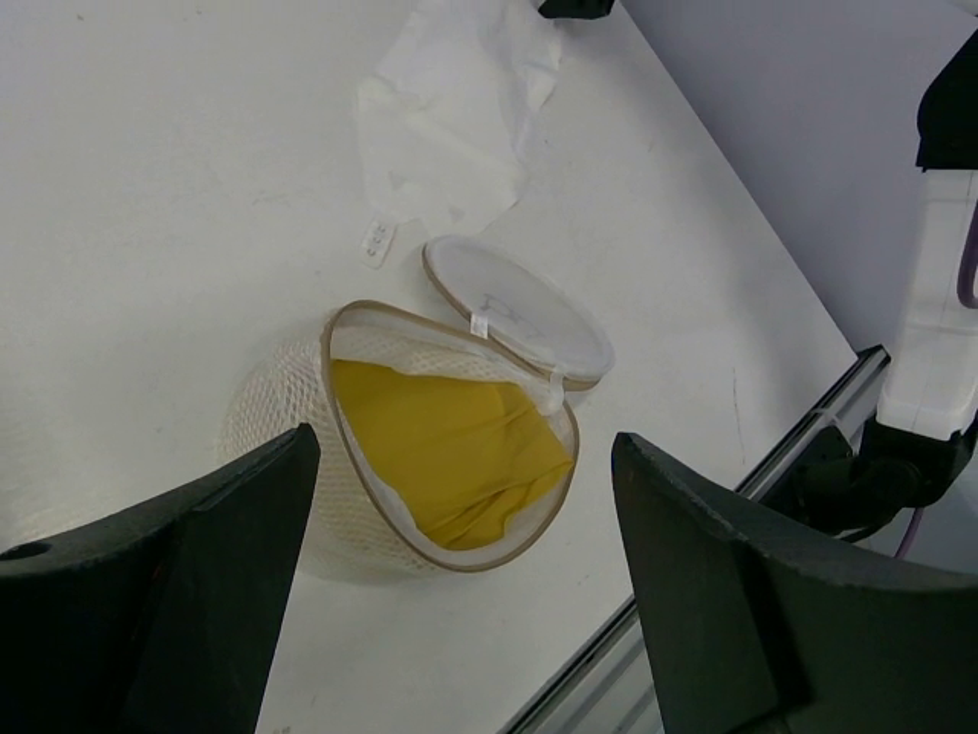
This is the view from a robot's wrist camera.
Q: In this wrist-cam shot, is the laundry bag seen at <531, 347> on the left or the right side of the fingers?
A: right
Q: What lateral correction lines the TCP up with the lid seen at <511, 305>? (in m) Round it. Use signs: + is left.
A: -0.02
Q: The laundry bag: how far in front of the fingers, along the direction the hand points? (in m) Round it.
A: 0.17
Q: Give me the fingertip distance to the small tag seen at <378, 236>. (in m) Round it.
A: 0.34
